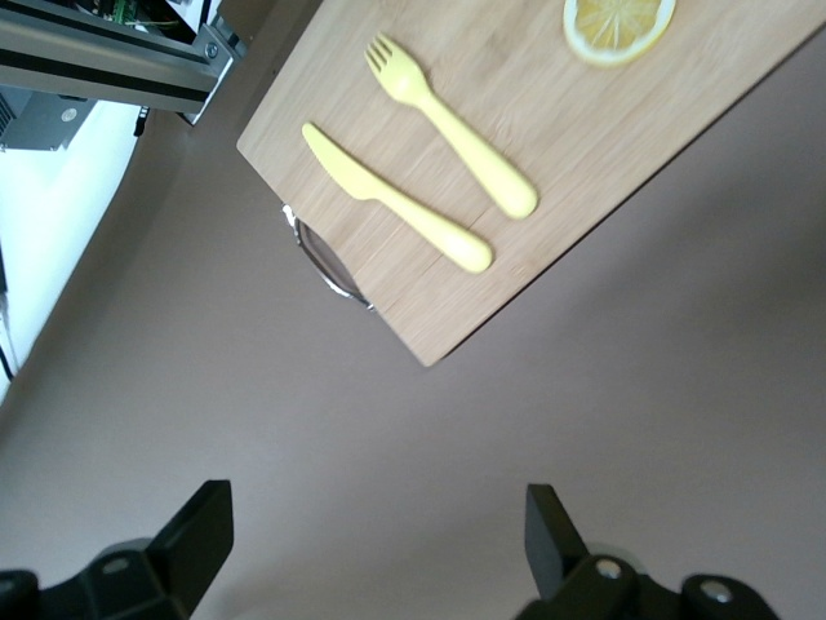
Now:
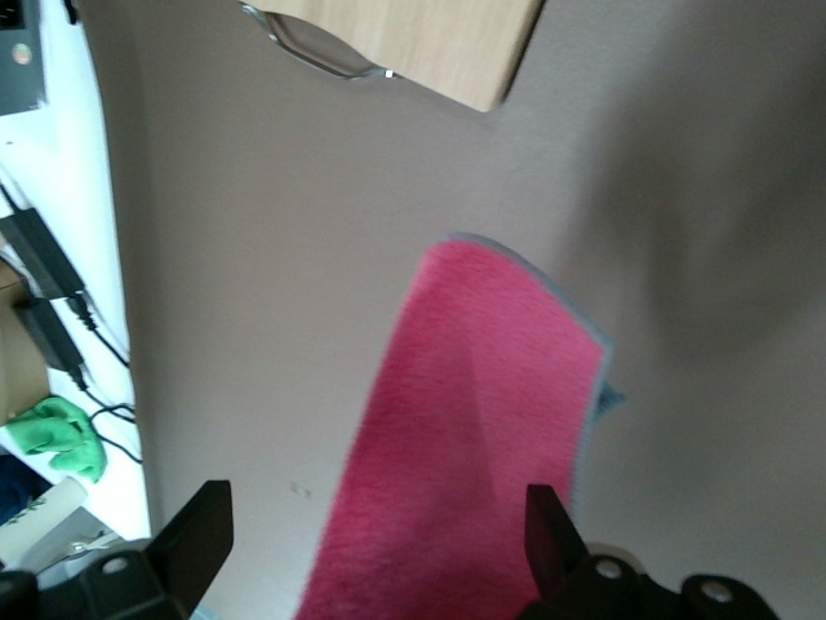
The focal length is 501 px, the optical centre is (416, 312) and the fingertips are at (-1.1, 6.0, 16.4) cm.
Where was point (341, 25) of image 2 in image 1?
[351, 262]
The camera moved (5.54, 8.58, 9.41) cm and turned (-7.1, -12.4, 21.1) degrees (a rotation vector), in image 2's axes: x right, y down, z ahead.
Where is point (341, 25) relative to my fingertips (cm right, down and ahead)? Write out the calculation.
Same point in image 1: (351, 262)
Lens distortion: small
Without the rotation = (351, 262) rotated by (7.1, 12.4, -21.1) degrees = (432, 207)
Disparity in y = 207 − 25 = 182 px
Pixels from centre = 207 − 312 = -105 px
Depth = (focal length × move down − pixels from centre × move ahead) / disparity = (501 × 8.58 − (-105) × 9.41) / 182 = (4298.58 − (-988.05)) / 182 = 5286.63 / 182 = 29.0 cm
Right of the camera = (x − centre x) × depth / focal length = (341 − 416) × 29.0 / 501 = -4.3 cm
Down from the camera = (y − centre y) × depth / focal length = (25 − 312) × 29.0 / 501 = -16.6 cm
Offset = (right, down, depth) − fingertips = (-4.3, -16.6, 29.0) − (-1.1, 6.0, 16.4) = (-3.2, -22.6, 12.6) cm
If I closed now, would that point be between the fingertips? no
